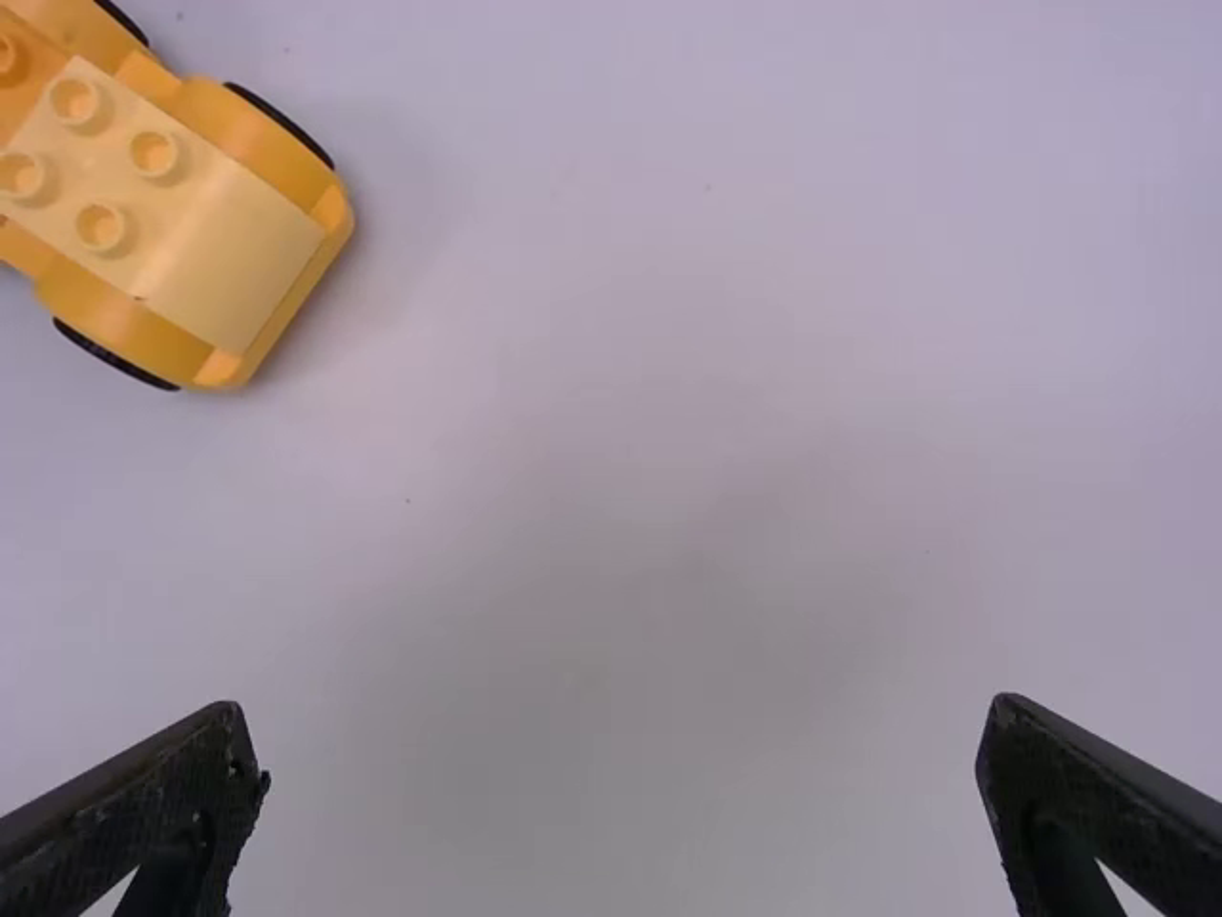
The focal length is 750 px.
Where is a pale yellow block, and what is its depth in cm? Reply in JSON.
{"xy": [107, 180], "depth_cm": 13.3}
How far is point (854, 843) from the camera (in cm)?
18.4
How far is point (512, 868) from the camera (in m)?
0.18
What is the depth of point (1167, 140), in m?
0.19
